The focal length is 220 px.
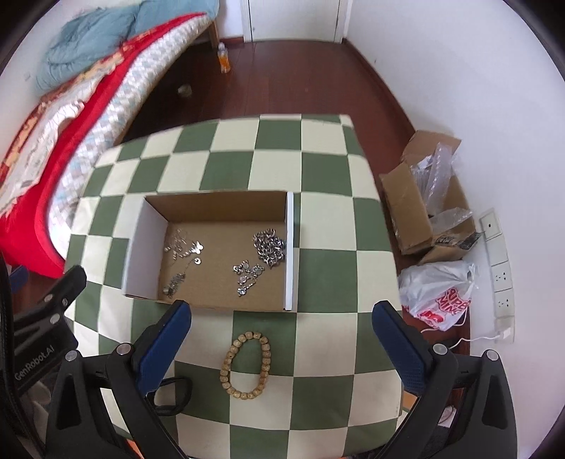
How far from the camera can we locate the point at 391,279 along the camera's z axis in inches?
10.16

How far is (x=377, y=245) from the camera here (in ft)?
0.896

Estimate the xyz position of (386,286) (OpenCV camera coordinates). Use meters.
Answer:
(0.137, 0.061, 0.255)

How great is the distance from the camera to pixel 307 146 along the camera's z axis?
1.075ft

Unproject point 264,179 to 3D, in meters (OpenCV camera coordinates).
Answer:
(-0.024, -0.087, 0.306)

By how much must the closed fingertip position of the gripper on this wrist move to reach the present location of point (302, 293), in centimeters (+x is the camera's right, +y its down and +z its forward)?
(2.5, 2.7, 12.4)

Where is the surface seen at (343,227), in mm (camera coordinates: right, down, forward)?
(83, -17, 281)

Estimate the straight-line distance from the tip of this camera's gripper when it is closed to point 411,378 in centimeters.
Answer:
8.6

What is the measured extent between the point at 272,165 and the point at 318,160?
0.234 feet

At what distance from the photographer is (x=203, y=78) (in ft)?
3.692

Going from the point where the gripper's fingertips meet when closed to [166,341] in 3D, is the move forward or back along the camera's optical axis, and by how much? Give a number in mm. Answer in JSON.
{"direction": "back", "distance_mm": 52}

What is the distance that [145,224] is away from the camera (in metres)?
0.225

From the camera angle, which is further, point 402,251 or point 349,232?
point 402,251

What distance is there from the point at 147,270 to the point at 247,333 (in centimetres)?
14.3

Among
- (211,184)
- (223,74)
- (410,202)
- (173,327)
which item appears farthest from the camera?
(223,74)

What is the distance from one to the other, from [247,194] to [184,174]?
15.7 centimetres

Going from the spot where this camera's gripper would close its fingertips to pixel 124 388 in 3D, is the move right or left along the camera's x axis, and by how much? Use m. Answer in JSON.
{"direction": "left", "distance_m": 0.051}

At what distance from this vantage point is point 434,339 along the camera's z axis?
599 millimetres

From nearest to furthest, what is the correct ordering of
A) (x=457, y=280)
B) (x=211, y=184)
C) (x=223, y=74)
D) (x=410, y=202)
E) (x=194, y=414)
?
(x=194, y=414) < (x=211, y=184) < (x=457, y=280) < (x=410, y=202) < (x=223, y=74)

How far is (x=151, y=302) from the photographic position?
9.71 inches

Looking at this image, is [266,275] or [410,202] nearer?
[266,275]

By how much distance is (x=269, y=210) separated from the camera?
0.256 m

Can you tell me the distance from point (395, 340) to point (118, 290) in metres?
0.338

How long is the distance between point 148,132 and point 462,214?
4.904 feet

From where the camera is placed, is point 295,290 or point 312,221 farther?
point 312,221

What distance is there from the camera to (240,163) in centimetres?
31.7

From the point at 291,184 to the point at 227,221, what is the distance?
0.344 ft
